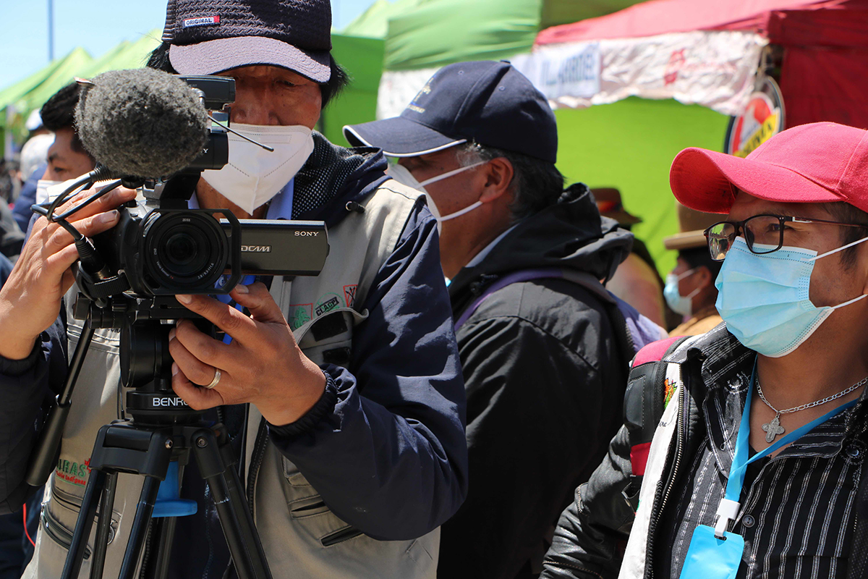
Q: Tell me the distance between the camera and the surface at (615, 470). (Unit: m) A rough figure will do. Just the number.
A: 1.4
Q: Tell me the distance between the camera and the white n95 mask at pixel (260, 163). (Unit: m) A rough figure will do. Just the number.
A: 1.3
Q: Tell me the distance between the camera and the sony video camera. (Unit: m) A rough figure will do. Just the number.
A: 1.0
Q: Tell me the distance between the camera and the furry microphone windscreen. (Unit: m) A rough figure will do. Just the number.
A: 1.0
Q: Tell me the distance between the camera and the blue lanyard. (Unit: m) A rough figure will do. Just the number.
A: 1.3
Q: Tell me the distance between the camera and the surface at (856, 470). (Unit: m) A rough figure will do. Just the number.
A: 1.2
